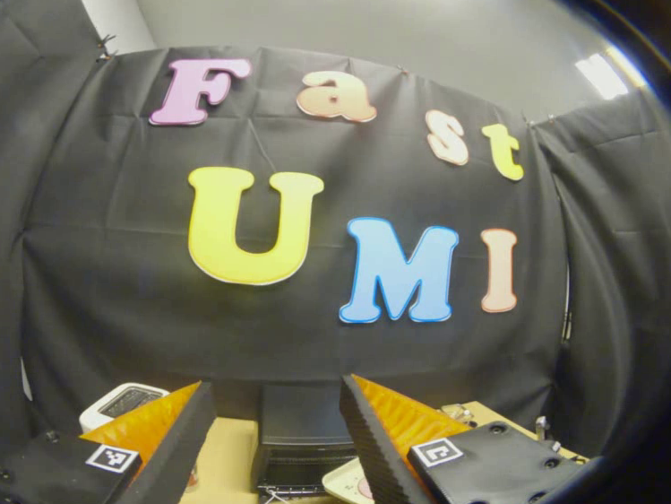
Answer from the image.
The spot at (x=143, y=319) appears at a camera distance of 59.1 centimetres.
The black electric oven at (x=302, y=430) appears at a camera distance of 40.0 centimetres.
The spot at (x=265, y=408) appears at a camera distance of 45.5 centimetres.
